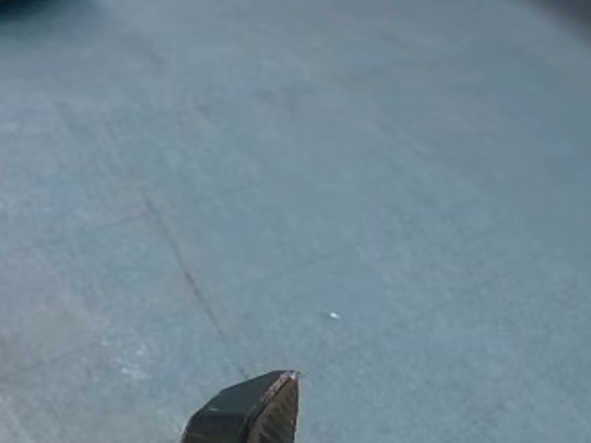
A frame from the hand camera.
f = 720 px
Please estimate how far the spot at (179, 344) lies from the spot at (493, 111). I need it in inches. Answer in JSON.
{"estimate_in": 10.0}

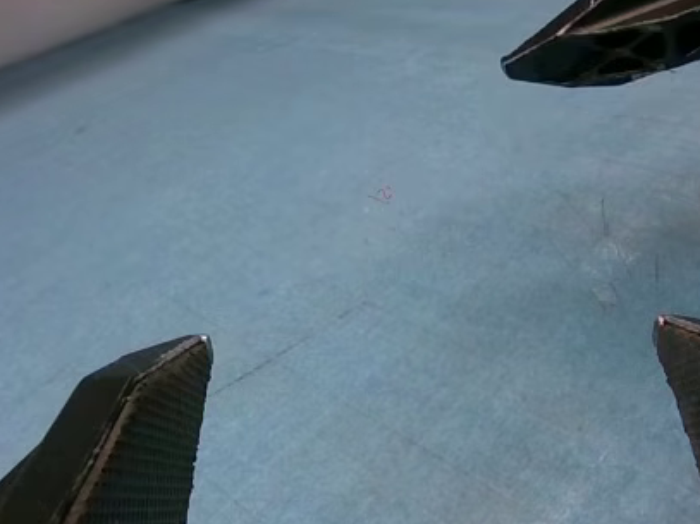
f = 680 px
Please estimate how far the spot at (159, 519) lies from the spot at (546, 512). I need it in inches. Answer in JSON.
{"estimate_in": 4.9}

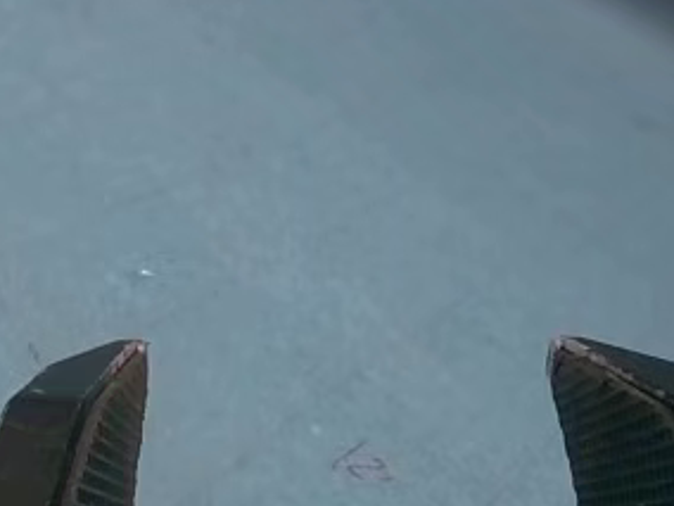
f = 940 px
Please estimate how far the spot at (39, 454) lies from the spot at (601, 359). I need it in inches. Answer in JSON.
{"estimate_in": 2.2}

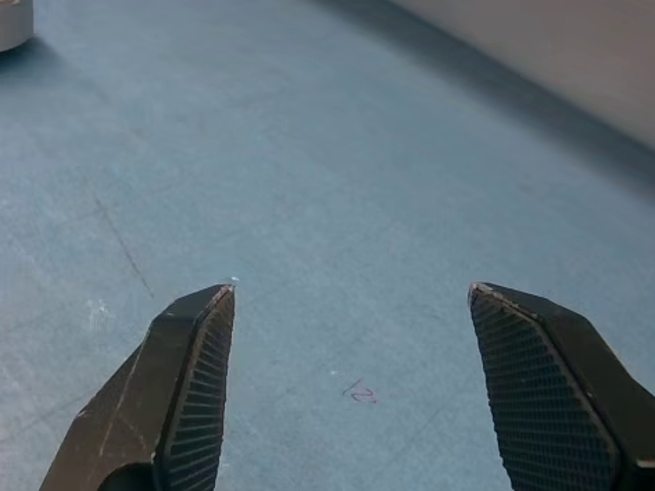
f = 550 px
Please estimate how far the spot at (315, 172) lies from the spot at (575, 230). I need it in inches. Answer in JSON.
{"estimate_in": 7.5}

